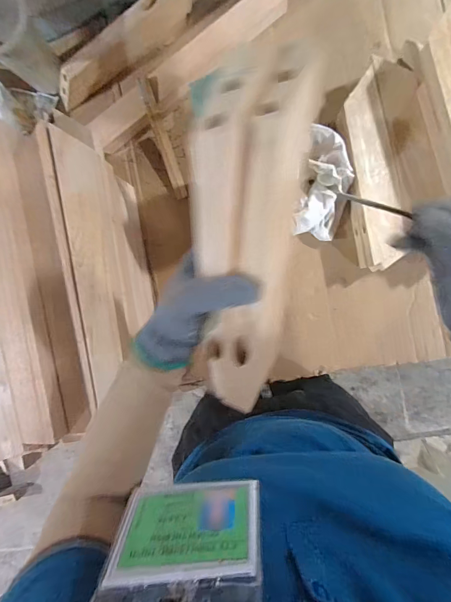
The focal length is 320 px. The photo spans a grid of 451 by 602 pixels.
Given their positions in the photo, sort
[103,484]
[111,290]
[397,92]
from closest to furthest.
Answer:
1. [103,484]
2. [111,290]
3. [397,92]

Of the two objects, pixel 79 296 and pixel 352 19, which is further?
pixel 352 19

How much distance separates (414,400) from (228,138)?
1.328m

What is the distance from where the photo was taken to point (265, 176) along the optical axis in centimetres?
22.2

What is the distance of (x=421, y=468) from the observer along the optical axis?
1.214 meters

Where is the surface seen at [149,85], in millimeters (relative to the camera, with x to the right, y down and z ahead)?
(-137, -385, 580)

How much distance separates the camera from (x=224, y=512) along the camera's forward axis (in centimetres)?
22.3

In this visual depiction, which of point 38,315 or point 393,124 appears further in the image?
point 393,124

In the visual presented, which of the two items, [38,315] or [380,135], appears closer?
[38,315]

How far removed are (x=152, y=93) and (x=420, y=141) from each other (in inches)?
17.96

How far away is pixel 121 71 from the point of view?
2.013ft

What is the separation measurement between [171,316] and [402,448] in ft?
4.374

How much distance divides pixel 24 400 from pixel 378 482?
43.7 centimetres

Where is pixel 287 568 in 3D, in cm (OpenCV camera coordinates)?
(3.9, 16.7, 20.2)

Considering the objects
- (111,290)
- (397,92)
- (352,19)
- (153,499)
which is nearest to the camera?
(153,499)

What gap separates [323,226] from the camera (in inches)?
21.50

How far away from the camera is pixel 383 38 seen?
1.806ft

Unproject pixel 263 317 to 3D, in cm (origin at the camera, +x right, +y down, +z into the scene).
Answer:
(3.2, 1.4, 27.3)

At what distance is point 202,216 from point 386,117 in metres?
0.432

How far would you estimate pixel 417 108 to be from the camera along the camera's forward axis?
19.44 inches

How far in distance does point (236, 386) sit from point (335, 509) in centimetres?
13.8

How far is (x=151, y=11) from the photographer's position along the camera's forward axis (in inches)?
21.63

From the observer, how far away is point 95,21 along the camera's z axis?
0.629 meters
